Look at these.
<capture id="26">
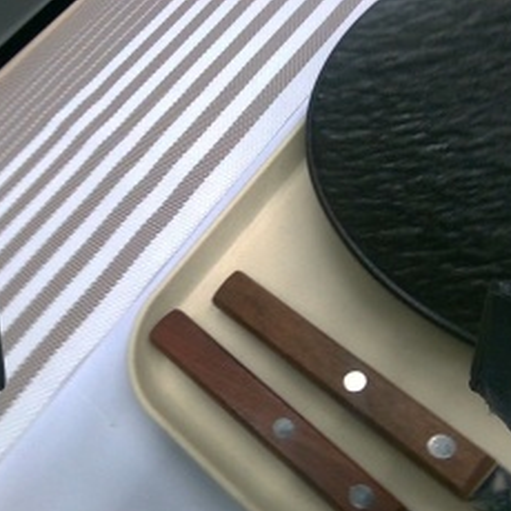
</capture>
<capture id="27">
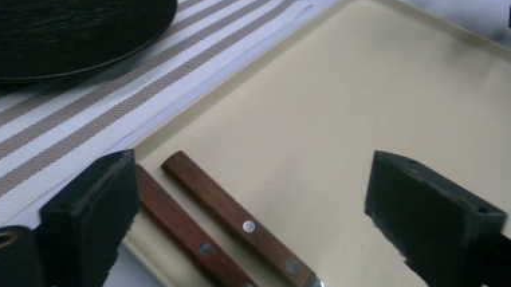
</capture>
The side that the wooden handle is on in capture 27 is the left.
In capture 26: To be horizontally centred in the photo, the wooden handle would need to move left.
